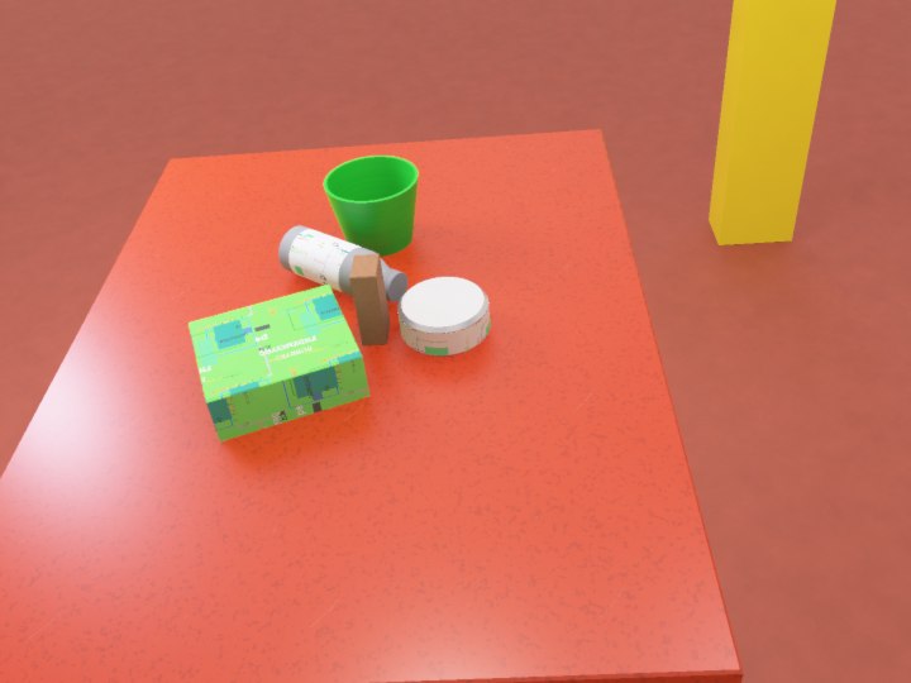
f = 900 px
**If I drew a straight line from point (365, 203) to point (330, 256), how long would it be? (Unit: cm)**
6.6 cm

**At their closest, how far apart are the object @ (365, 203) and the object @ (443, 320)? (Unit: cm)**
9.8 cm

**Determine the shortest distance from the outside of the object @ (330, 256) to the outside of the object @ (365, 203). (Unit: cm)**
2.0 cm

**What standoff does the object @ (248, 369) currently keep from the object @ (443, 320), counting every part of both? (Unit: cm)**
5.0 cm

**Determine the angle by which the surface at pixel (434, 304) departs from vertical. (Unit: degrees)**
90°

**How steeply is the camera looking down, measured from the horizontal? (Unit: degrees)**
39°

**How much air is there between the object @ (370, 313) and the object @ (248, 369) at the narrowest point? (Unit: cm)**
1.3 cm

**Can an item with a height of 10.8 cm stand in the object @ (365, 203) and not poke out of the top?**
no

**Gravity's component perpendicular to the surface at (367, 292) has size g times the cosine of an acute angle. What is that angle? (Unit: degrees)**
90°

